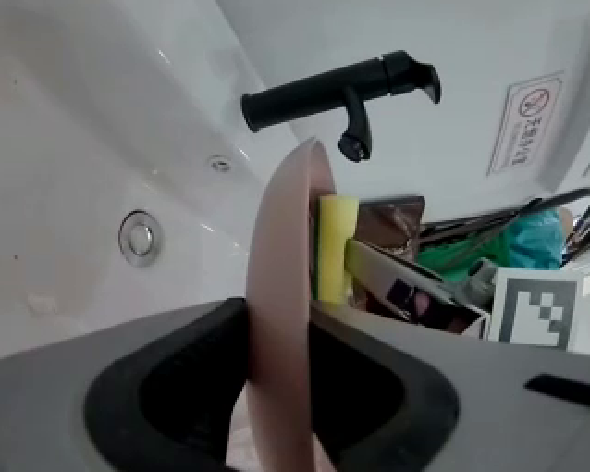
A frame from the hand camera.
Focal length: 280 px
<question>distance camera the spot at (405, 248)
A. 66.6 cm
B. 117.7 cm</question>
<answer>A</answer>
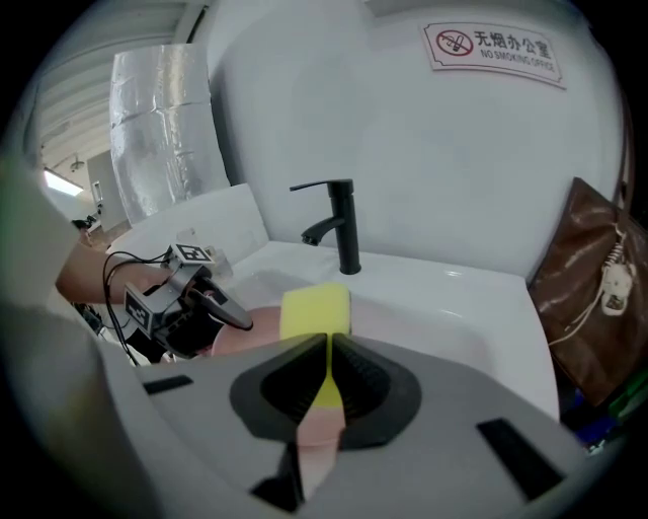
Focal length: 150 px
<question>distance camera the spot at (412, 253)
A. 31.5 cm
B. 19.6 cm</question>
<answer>A</answer>
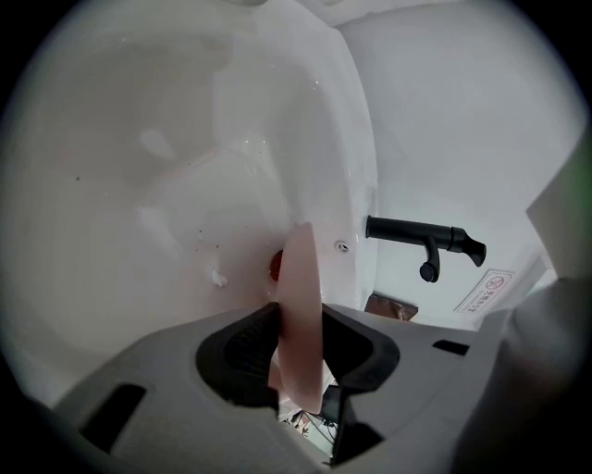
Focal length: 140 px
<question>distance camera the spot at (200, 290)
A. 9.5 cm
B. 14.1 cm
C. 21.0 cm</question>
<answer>B</answer>
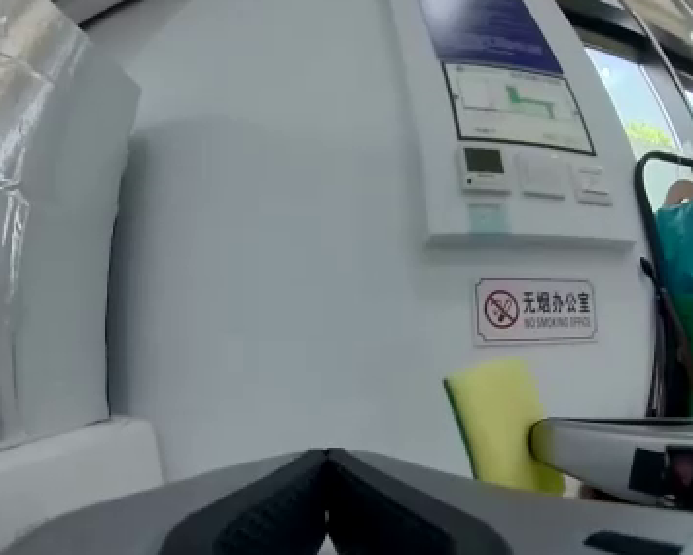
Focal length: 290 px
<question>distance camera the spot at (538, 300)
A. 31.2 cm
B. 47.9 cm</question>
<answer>B</answer>
